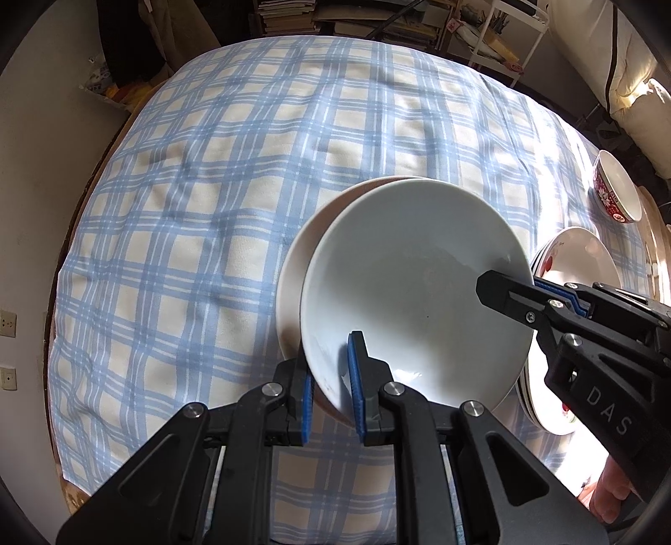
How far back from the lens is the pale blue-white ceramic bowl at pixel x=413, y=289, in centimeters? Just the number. 13.3
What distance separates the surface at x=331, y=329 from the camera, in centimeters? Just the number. 11.2
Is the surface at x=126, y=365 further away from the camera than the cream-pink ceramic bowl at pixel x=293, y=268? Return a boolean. True
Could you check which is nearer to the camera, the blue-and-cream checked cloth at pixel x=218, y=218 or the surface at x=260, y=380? surface at x=260, y=380
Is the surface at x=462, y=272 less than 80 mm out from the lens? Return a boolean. False
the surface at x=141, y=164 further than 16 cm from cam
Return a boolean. True
